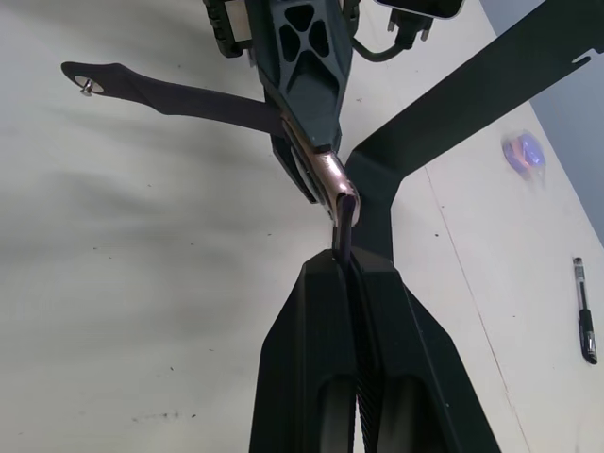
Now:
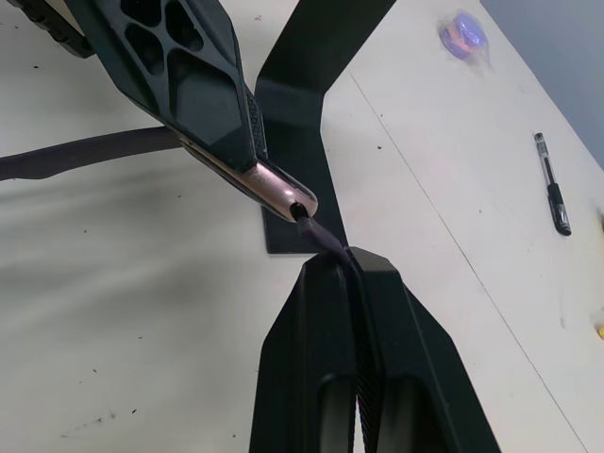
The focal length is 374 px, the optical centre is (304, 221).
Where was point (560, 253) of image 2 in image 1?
[584, 379]
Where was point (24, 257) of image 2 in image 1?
[141, 252]
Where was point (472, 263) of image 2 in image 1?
[500, 366]
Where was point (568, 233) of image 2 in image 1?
[594, 362]
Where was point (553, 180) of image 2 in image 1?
[586, 306]
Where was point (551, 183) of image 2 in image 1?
[584, 308]
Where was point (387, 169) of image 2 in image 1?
[439, 256]
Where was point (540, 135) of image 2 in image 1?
[579, 259]
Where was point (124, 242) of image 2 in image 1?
[218, 261]
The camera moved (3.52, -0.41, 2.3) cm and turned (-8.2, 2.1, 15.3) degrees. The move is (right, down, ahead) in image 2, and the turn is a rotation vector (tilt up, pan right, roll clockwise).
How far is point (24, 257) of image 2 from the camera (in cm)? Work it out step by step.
Match in image 1: (141, 252)
Lens distortion: too large to triangulate
Depth by eye ≈ 14.9 cm
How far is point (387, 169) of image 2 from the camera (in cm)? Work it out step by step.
Match in image 1: (439, 256)
Lens distortion: small
Without the rotation = (439, 256) rotated by (8.2, -2.1, -15.3) degrees = (422, 168)
Disparity in x = 422 − 387 = 35 px
Pixels from centre = 422 − 304 = 118 px
Depth = (focal length × move right − pixels from centre × move ahead) / disparity = (374 × 3.52 − 118 × 2.3) / 35 = (1316.48 − 271.4) / 35 = 1045.08 / 35 = 29.9 cm
